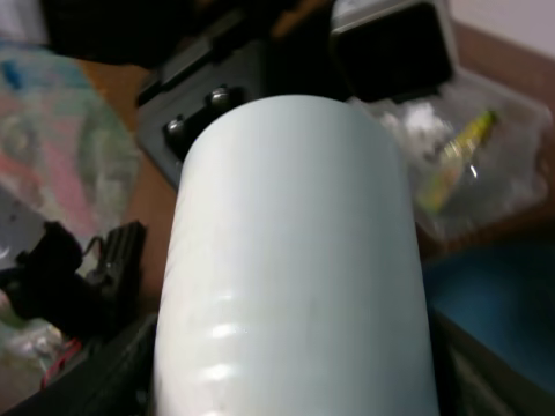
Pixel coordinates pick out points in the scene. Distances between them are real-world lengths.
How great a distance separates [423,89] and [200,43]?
0.10 meters

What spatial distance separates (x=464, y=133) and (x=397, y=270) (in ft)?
1.40

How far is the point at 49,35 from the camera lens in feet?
0.68

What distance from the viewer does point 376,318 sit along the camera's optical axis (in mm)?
71

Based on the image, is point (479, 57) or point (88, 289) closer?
point (88, 289)

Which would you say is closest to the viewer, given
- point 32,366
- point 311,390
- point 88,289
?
point 311,390

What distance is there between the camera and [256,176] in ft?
0.28

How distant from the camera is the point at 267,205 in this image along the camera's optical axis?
0.261 feet

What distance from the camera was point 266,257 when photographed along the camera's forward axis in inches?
2.89

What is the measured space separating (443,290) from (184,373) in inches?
12.59

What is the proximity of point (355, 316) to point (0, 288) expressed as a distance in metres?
0.46

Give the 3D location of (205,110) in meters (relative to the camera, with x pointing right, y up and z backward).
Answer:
(-0.027, 0.037, -0.143)

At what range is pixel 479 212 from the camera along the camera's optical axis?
409 millimetres

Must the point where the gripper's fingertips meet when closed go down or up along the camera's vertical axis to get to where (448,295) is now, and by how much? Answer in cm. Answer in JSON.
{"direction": "down", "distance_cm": 4.5}

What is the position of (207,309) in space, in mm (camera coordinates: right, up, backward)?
(-13, -19, -72)

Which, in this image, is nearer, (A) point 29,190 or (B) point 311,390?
(B) point 311,390

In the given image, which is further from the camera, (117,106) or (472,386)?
(117,106)

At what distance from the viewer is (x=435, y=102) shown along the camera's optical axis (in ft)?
1.80

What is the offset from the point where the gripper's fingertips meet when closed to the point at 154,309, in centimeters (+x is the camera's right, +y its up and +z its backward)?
(-16.7, -10.2, -41.2)

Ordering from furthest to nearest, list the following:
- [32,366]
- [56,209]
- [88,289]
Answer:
1. [32,366]
2. [56,209]
3. [88,289]

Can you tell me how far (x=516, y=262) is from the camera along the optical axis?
1.031ft

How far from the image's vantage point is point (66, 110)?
923mm

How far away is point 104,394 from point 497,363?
76 mm

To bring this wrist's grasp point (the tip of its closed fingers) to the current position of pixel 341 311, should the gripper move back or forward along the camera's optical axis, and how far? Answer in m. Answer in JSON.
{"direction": "back", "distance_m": 0.026}

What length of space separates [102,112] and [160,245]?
1.666 ft

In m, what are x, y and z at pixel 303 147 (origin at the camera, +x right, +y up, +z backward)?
(0.006, 0.014, -0.086)

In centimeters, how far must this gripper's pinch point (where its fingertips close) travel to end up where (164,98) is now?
11.3
